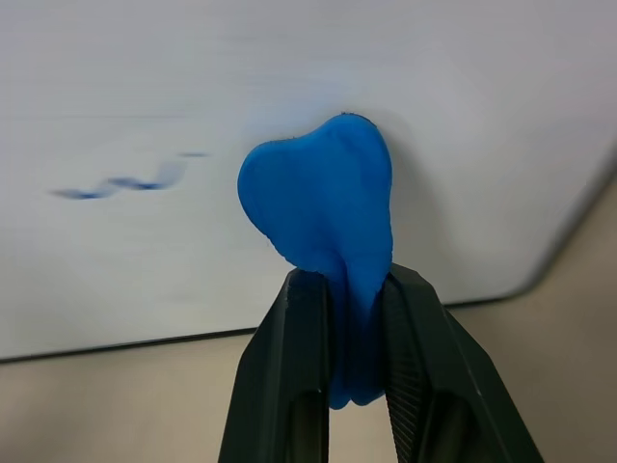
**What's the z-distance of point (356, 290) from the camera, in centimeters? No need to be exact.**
It's 8 centimeters away.

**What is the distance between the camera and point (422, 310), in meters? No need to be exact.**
0.07 meters.

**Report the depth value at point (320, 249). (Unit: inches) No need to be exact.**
Approximately 3 inches.

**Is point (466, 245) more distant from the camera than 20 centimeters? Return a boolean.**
false

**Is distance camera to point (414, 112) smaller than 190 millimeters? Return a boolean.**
true

